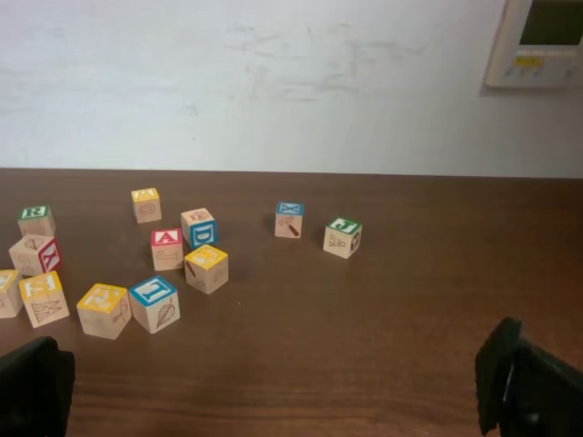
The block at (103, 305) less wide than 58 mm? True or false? true
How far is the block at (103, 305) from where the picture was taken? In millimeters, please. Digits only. 315
